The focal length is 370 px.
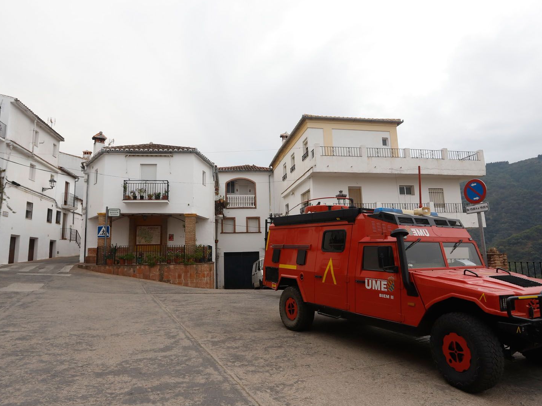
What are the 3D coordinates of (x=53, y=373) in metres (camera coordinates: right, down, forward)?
(-2.47, 1.93, 4.21)

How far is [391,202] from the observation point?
1950 centimetres

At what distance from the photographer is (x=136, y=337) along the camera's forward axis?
605cm

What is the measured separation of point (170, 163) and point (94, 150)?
5626mm

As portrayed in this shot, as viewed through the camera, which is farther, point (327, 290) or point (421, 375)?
point (327, 290)

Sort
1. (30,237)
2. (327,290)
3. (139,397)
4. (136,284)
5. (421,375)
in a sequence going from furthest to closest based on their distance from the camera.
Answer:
(30,237), (136,284), (327,290), (421,375), (139,397)

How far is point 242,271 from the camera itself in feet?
82.7

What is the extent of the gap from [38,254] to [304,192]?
1891 cm

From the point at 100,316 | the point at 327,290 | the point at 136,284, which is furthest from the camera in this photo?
the point at 136,284

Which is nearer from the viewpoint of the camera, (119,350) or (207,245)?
(119,350)

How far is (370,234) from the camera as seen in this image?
5507 mm

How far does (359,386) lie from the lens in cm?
412

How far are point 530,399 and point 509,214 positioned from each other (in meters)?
32.5

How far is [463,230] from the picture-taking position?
5.95 m

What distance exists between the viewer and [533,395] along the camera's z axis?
3.99 meters

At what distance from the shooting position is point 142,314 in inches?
322

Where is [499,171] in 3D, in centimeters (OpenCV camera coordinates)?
(2713, -374, 4356)

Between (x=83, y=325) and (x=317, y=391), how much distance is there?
488cm

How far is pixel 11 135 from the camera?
21850 mm

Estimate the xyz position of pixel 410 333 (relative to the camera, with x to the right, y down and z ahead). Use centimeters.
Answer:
(178, 167, 472)

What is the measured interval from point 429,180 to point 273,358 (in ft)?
58.2

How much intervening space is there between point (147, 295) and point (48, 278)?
194 inches

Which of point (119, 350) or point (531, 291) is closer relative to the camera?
point (531, 291)
